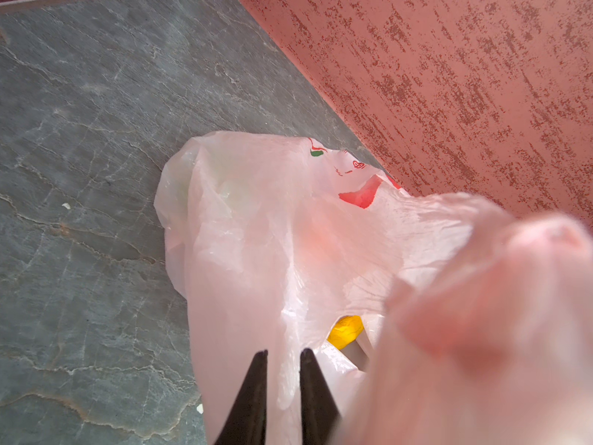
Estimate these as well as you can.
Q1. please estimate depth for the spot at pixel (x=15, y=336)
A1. ~154 mm

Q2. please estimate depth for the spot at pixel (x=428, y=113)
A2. ~546 mm

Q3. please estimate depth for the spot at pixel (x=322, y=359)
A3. ~161 mm

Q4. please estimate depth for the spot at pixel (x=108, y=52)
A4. ~269 mm

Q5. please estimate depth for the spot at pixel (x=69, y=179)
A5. ~203 mm

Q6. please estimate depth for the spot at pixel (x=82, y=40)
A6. ~254 mm

